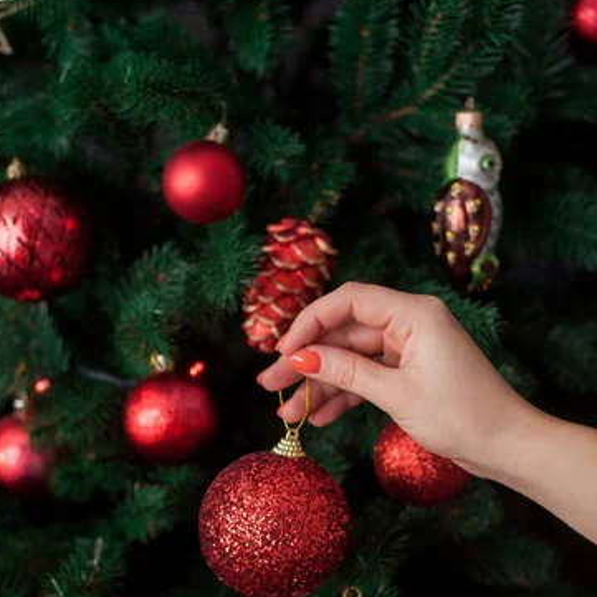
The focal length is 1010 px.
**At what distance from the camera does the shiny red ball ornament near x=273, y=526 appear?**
Around 19.5 inches

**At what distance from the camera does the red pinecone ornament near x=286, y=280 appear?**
Around 23.1 inches

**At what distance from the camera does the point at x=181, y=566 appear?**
Around 28.5 inches

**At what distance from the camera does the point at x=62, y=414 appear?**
Around 25.0 inches

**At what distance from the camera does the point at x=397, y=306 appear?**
Around 19.8 inches

